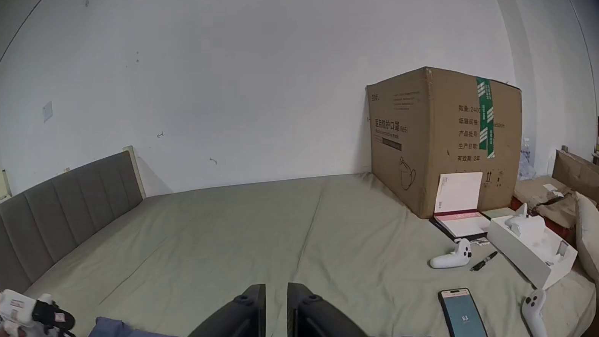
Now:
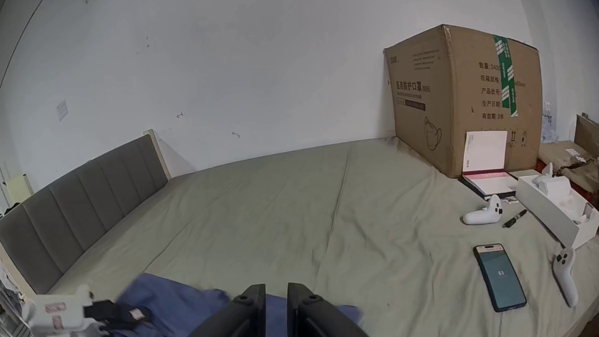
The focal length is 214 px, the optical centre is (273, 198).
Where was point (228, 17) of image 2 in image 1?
[218, 41]
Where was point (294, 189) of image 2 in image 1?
[265, 224]
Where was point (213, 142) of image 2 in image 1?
[190, 166]
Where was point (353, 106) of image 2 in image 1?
[331, 141]
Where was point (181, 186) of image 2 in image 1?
[155, 207]
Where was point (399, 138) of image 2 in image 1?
[374, 174]
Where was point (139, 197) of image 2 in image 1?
[113, 213]
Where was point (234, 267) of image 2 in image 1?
[198, 300]
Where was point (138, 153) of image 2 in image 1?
[116, 169]
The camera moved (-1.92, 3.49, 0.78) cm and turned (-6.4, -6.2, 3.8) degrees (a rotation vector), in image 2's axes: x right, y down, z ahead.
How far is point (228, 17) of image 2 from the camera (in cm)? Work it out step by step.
In image 1: (218, 41)
Lens distortion: too large to triangulate
Depth by eye: about 90.5 cm
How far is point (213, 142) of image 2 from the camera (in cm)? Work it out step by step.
In image 1: (190, 166)
Lens distortion: small
Corrected for the turn = (190, 166) rotated by (6.4, 6.2, -3.8) degrees = (212, 147)
Shift in y = 147 - 142 = 5 px, too small to triangulate
Depth by eye: about 129.2 cm
